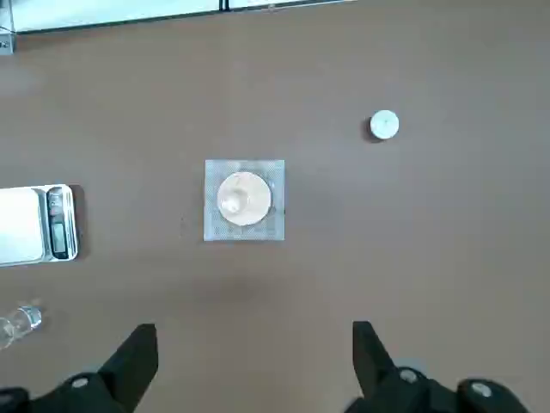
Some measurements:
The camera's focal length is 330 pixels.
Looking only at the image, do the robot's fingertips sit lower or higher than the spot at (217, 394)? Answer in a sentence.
In the image, the robot's fingertips appear higher than the spot at (217, 394).
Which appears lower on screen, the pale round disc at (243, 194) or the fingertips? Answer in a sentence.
The fingertips are lower in the picture.
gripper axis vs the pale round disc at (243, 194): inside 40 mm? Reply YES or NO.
NO
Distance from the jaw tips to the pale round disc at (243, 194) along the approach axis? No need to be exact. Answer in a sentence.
Moving straight along its axis, the tool tip reaches the level of the pale round disc at (243, 194) after 363 mm.
